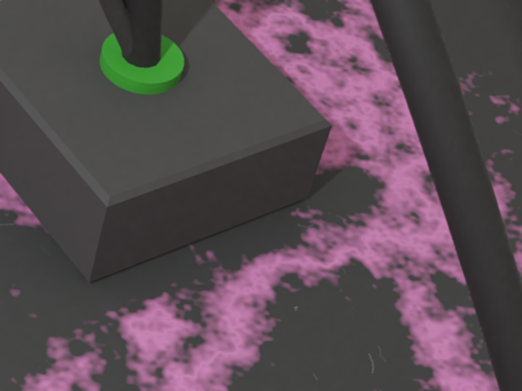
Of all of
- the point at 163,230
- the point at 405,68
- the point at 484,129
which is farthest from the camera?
the point at 484,129

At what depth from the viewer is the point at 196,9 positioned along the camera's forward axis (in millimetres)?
646

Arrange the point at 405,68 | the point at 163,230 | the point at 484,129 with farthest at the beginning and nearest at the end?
the point at 484,129 → the point at 163,230 → the point at 405,68

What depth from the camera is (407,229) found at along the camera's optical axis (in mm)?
647

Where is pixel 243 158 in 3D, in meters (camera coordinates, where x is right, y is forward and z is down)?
(-0.006, 0.598, -0.012)

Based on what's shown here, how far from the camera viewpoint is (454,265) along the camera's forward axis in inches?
25.17

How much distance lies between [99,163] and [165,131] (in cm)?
2.9

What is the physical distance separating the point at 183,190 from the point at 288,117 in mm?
50

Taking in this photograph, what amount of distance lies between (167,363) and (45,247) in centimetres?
6.1

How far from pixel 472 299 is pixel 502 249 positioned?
0.060 feet

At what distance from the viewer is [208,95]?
613mm

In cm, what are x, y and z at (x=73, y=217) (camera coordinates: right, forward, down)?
(-6.2, 58.6, 0.7)

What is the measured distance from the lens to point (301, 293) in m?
0.61

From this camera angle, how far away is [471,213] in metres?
0.44

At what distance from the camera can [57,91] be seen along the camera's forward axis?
597mm

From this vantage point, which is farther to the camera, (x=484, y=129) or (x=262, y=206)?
(x=484, y=129)

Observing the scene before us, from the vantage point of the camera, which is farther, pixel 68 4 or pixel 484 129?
pixel 484 129

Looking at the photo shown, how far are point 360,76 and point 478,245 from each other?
26.4cm

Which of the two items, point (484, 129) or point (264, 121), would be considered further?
point (484, 129)

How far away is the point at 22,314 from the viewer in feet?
1.89

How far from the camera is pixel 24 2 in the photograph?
2.055 ft

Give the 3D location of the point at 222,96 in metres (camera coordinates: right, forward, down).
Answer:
(-0.013, 0.615, -0.034)

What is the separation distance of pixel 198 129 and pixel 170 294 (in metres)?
0.06
